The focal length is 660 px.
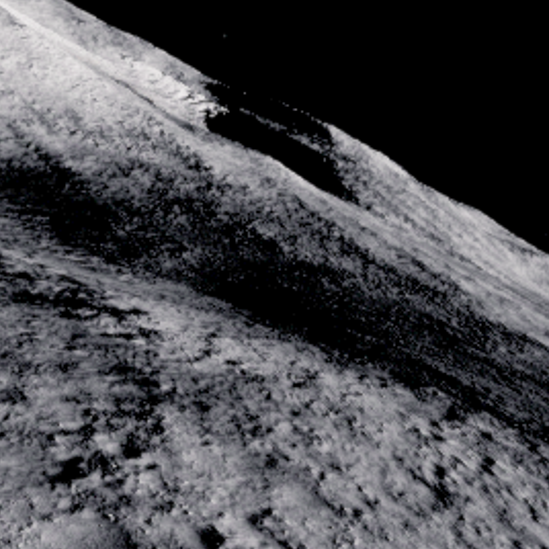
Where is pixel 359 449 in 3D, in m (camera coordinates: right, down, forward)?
(1.96, 3.99, 14.28)

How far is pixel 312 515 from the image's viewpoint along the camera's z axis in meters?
9.44

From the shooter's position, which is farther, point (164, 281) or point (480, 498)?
point (164, 281)

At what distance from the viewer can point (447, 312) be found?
232 ft

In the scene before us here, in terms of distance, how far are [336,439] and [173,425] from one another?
451 centimetres

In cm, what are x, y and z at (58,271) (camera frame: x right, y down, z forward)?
(-926, 14, 3119)

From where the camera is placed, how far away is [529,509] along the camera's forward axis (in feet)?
46.6

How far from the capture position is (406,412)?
2130 cm

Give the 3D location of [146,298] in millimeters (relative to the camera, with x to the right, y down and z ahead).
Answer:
(-5748, 1351, 32274)

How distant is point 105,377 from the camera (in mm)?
13041

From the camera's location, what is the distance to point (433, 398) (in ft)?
88.0

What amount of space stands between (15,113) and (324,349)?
68.2 meters

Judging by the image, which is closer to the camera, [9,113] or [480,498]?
[480,498]

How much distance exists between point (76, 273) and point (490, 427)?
68.5 feet

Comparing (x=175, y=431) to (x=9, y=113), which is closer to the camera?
(x=175, y=431)

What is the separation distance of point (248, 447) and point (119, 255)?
43.2 metres

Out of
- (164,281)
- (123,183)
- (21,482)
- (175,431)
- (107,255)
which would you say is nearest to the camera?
(21,482)

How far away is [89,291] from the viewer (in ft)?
85.6

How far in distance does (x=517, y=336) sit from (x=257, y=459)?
6574cm

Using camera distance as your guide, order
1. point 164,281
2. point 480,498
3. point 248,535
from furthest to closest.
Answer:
point 164,281
point 480,498
point 248,535

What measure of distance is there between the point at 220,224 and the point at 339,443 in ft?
220

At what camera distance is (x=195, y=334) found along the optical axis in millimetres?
23673

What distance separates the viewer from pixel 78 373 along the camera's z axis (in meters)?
12.7
